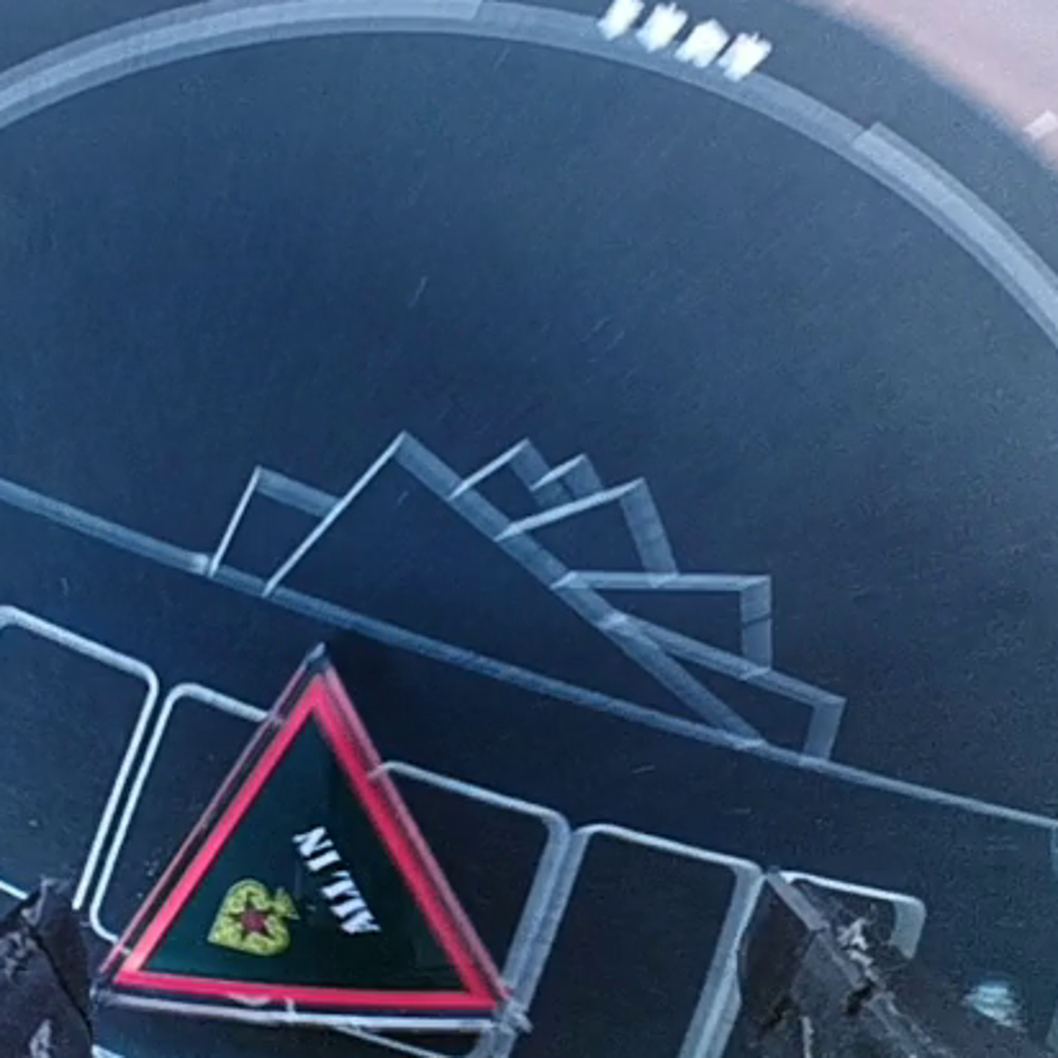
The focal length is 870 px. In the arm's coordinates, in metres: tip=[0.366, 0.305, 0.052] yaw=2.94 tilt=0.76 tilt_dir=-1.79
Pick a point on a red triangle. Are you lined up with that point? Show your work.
Red triangle: pixel (458, 992)
Spot straight below the gripper: (421, 903)
Error right in the picture: about 0.006 m
Error up in the picture: about -0.016 m
Picture right, in the arm's axes = (cos(yaw), sin(yaw)) = (cos(2.94), sin(2.94)) = (-0.980, 0.200)
Picture up, in the arm's axes = (-sin(yaw), cos(yaw)) = (-0.200, -0.980)
Move = error right * picture right + error up * picture up = 0.006 * (-0.980, 0.200) + (-0.016) * (-0.200, -0.980) = (-0.003, 0.017) m
Goal = tip + move = (0.366, 0.305) + (-0.003, 0.017) = (0.363, 0.322) m
Length of the move = sqrt((-0.003)^2 + 0.017^2) = 0.017 m
Lined up (within 0.02 m)? 0.017 < 0.02, so yes
